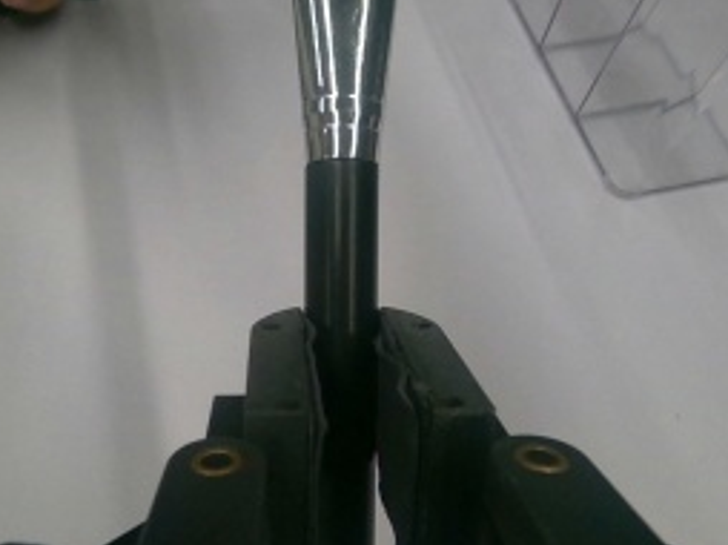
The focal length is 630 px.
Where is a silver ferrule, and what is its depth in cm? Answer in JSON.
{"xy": [331, 35], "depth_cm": 8.1}
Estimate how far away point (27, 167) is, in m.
0.258
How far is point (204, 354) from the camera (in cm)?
22.4
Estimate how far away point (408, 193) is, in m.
0.253
